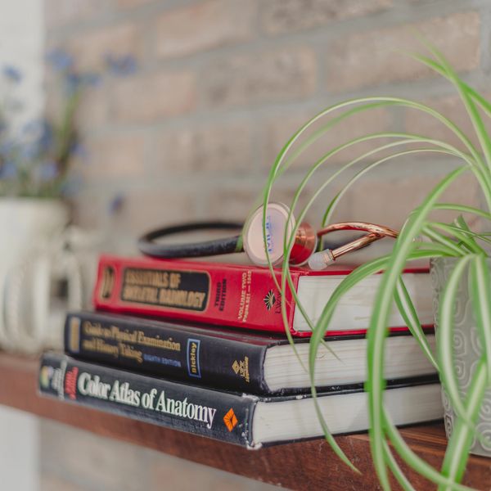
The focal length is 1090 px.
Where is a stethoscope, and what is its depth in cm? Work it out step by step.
Position in the image: (263, 241)
Opposite edges: (138, 241), (396, 236)
Size in pixels = √((396 − 138)² + (241 − 236)²) = 258 px
True size ≈ 22.2 cm
Distance from the camera = focal length × true size ÷ size in pixels = 1090 × 22.2 ÷ 258 = 93.8 cm
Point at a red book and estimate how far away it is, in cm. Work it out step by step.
Position in the image: (243, 295)
Opposite edges: (96, 285), (430, 307)
Size in pixels = √((430 − 96)² + (307 − 285)²) = 335 px
True size ≈ 28.9 cm
Distance from the camera = focal length × true size ÷ size in pixels = 1090 × 28.9 ÷ 335 = 94.0 cm
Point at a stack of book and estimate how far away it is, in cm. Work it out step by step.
Position in the image: (236, 351)
Opposite edges: (46, 354), (432, 367)
Size in pixels = √((432 − 46)² + (367 − 354)²) = 386 px
True size ≈ 32.7 cm
Distance from the camera = focal length × true size ÷ size in pixels = 1090 × 32.7 ÷ 386 = 92.3 cm
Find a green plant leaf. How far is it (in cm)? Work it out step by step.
Position in the image: (384, 317)
Opposite edges: (381, 484), (455, 169)
Size in pixels = √((455 − 381)² + (484 − 169)²) = 324 px
True size ≈ 21.3 cm
Distance from the camera = focal length × true size ÷ size in pixels = 1090 × 21.3 ÷ 324 = 71.7 cm
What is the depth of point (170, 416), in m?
0.918
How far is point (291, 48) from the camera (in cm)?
125.3
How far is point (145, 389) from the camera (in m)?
0.945
